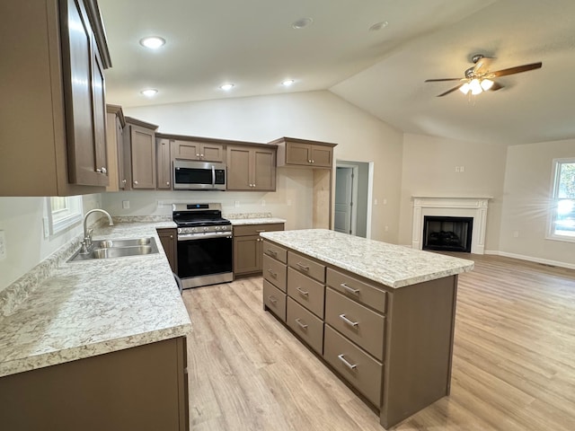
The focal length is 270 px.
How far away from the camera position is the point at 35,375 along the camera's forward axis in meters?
0.81

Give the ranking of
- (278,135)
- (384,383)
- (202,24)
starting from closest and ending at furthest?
(384,383)
(202,24)
(278,135)

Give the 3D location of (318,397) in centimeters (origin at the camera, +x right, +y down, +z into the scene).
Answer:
(21, 124, 183)

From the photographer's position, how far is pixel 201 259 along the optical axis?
3752 mm

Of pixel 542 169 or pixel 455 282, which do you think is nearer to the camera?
pixel 455 282

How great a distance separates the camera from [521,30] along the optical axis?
2.87m

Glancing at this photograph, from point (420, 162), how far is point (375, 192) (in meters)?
1.41

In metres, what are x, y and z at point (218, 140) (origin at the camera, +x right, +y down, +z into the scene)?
(-1.04, -1.13, 4.04)

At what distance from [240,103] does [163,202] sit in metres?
2.05

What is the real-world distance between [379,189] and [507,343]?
13.8 feet

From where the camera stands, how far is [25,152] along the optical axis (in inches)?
29.1

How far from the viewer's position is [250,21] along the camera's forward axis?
2.09 meters

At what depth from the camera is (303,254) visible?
2.27 metres

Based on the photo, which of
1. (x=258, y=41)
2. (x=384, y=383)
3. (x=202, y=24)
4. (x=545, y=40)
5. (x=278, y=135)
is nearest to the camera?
(x=384, y=383)

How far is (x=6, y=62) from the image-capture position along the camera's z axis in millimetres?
708

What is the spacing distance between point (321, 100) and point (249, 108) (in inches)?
62.1

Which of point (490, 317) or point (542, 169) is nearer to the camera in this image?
point (490, 317)

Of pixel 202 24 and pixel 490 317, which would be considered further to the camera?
pixel 490 317

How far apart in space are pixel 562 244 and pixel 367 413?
235 inches

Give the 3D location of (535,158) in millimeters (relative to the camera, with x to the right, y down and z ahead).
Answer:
(5124, -1177, 5523)

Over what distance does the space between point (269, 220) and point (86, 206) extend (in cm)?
243

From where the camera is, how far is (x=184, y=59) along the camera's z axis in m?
2.48

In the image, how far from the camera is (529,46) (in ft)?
10.0
